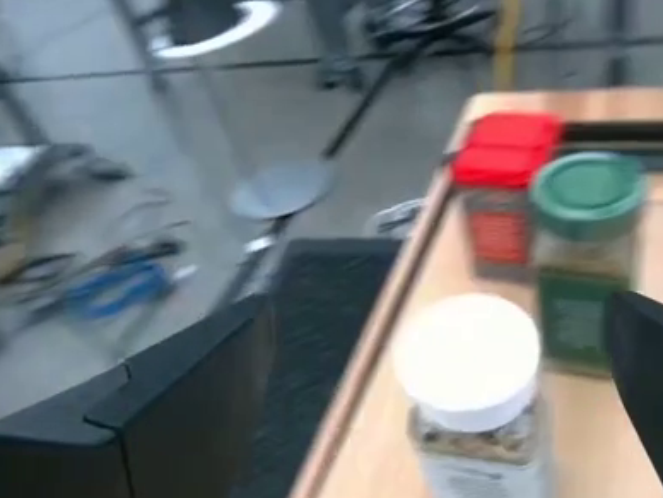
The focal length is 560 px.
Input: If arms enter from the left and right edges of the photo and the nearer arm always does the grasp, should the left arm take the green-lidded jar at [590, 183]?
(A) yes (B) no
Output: B
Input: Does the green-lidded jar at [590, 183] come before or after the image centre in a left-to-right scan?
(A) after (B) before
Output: A
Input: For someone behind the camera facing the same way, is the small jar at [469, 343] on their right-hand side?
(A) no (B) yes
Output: B
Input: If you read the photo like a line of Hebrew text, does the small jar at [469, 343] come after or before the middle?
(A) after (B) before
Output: B
